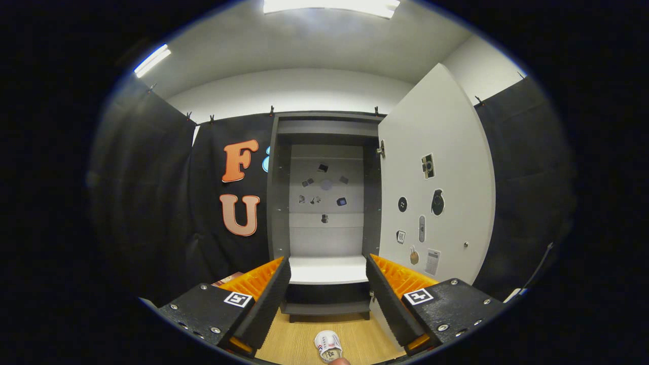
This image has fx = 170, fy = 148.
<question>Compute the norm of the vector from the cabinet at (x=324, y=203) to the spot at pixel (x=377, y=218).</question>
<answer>Roughly 27.4 cm</answer>
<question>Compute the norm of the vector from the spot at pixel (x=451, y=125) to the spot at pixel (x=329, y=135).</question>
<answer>Roughly 39.3 cm</answer>
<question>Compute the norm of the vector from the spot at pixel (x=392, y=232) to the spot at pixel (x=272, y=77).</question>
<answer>Roughly 202.3 cm</answer>
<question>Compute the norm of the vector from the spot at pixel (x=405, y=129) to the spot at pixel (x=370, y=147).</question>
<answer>Roughly 32.6 cm</answer>
